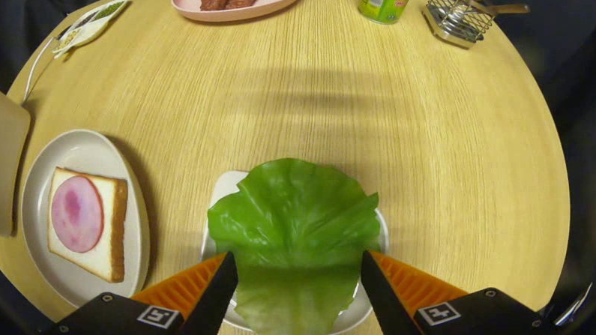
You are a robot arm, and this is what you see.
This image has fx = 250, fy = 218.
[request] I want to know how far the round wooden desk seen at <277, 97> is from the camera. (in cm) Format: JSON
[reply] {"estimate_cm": 23.2}
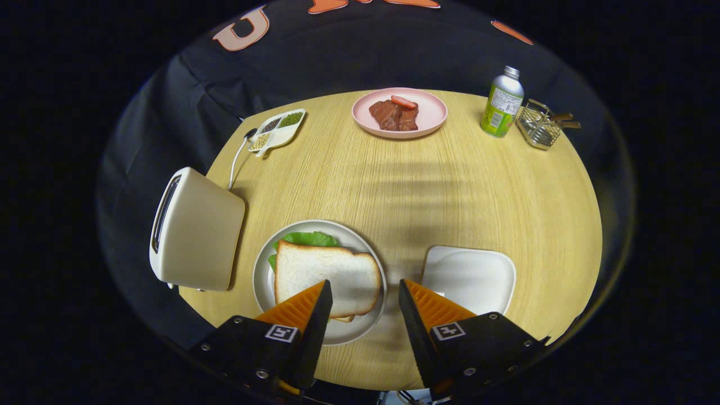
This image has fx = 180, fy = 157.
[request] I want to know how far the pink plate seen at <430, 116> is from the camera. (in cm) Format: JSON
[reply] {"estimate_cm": 33.8}
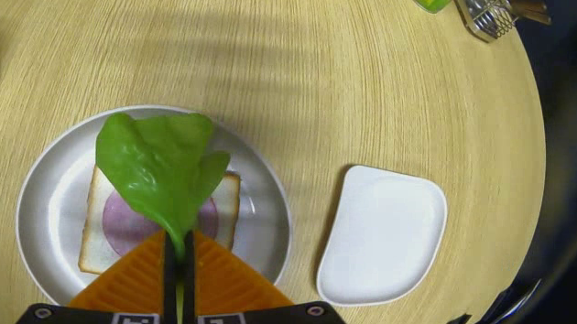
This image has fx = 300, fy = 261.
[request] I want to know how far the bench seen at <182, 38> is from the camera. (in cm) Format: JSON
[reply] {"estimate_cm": 24.7}
